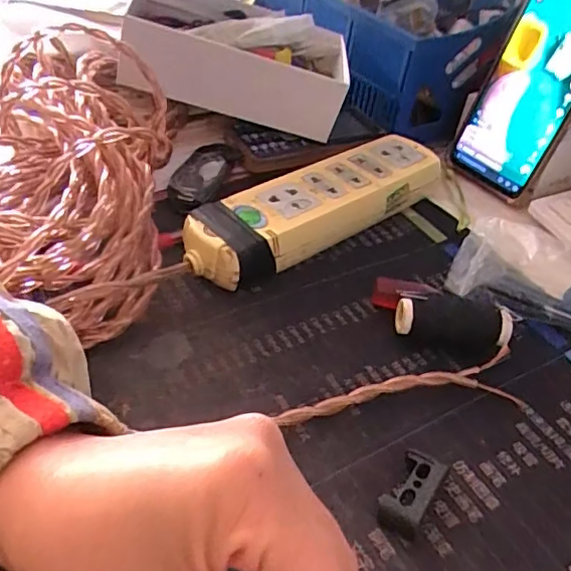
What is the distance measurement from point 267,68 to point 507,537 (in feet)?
1.081

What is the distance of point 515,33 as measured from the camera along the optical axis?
0.436m

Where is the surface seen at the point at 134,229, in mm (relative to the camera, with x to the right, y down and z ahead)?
(-90, -33, 337)

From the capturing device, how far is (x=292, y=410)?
0.933 feet

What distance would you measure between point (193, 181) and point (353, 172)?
121 mm

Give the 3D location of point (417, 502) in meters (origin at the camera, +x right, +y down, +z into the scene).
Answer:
(0.058, 0.095, 0.247)

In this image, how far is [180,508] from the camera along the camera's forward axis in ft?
0.488

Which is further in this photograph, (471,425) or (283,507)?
(471,425)

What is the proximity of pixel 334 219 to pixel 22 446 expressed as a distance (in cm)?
24.6

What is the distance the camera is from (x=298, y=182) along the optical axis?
1.292 feet

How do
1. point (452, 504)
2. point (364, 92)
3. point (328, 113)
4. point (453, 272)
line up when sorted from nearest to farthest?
point (452, 504) → point (453, 272) → point (328, 113) → point (364, 92)

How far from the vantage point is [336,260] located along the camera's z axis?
0.386 metres

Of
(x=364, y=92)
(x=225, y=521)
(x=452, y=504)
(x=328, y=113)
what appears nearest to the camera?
(x=225, y=521)

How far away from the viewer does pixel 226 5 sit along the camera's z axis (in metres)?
0.458

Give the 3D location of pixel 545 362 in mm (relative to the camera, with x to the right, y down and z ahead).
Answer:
(153, 45, 332)

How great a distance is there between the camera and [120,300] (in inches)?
12.43

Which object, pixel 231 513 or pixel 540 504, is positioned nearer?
pixel 231 513

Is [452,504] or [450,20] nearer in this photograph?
[452,504]

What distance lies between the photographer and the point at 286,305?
13.62 inches

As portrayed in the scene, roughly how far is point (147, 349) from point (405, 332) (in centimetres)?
14.7

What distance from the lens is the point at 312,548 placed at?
0.484ft

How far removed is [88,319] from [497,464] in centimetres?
22.6

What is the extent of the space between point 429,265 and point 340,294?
71 mm
